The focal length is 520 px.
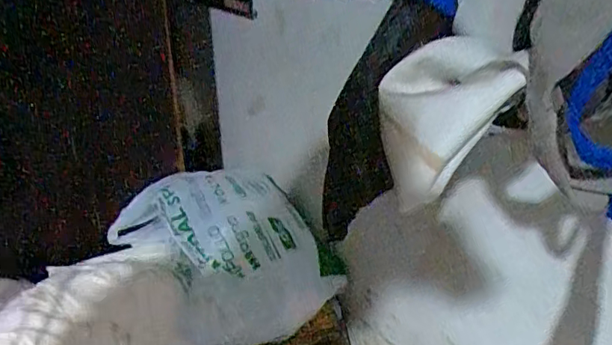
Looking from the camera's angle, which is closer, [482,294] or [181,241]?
[482,294]

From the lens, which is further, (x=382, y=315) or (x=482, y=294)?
(x=382, y=315)

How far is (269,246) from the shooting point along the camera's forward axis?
841 millimetres

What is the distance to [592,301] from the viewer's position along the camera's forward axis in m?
0.512

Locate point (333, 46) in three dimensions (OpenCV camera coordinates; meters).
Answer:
(0.046, -0.211, 0.877)

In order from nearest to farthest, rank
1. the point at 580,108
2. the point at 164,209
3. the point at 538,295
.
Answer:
the point at 580,108 → the point at 538,295 → the point at 164,209

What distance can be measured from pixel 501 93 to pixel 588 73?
4.7cm

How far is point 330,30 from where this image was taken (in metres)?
0.810

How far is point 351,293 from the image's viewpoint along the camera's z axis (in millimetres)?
843

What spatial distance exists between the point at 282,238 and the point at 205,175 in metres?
0.187

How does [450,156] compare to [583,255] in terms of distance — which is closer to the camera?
[450,156]

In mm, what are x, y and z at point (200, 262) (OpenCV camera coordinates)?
(-171, 146, 852)

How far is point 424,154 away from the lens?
332 mm

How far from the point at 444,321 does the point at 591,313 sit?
8.31 inches

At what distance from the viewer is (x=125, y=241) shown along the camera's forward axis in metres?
0.921

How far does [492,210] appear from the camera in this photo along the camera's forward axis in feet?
1.951

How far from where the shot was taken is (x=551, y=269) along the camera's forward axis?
1.780 ft

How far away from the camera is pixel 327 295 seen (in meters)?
0.836

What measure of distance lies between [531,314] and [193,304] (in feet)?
1.589

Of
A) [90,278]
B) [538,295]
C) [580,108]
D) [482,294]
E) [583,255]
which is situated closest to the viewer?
[580,108]

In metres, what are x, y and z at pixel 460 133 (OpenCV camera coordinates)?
(0.094, -0.024, 0.318)

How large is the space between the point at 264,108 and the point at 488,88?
0.841 m

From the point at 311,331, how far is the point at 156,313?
242 millimetres
